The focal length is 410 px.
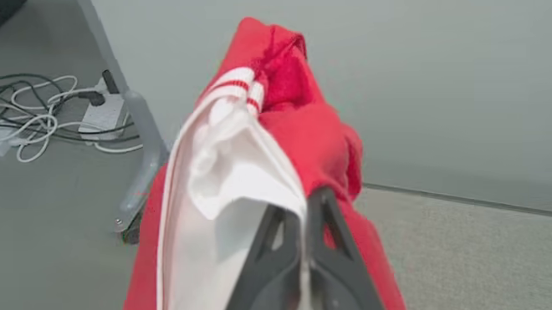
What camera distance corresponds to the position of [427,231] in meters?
0.406

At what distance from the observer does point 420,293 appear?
1.172 feet

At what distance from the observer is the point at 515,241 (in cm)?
39.2

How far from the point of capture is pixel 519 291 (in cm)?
35.4

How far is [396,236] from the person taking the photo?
40.5 centimetres
